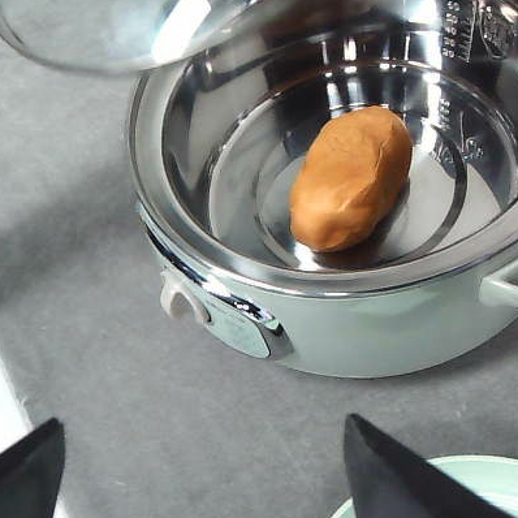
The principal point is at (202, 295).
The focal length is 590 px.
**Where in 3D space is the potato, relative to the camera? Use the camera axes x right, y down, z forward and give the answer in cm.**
[8.1, -6.3, 31.8]

